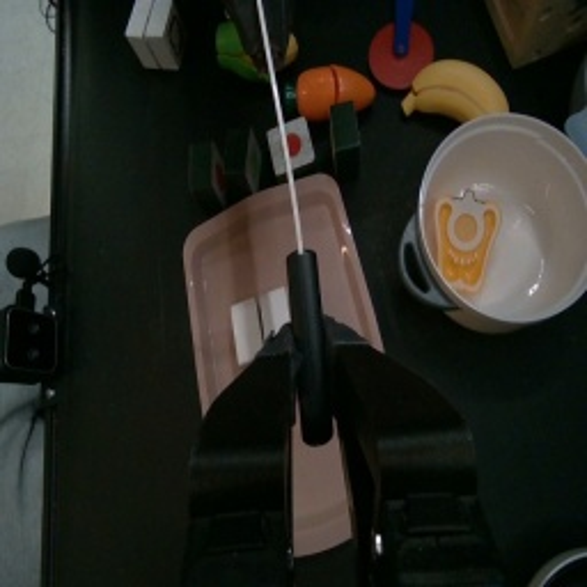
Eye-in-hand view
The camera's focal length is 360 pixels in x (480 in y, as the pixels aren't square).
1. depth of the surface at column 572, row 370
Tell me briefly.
Roughly 27.9 cm from the viewpoint.
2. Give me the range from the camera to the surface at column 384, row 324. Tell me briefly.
I'd say 31.3 cm.
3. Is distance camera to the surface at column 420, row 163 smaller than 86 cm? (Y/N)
Y
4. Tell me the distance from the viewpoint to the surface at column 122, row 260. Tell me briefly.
It's about 37.2 cm away.
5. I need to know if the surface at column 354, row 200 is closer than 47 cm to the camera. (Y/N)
Y
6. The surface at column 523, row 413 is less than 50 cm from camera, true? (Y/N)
Y
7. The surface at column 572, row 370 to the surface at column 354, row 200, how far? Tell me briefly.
About 20.7 cm, straight-line.
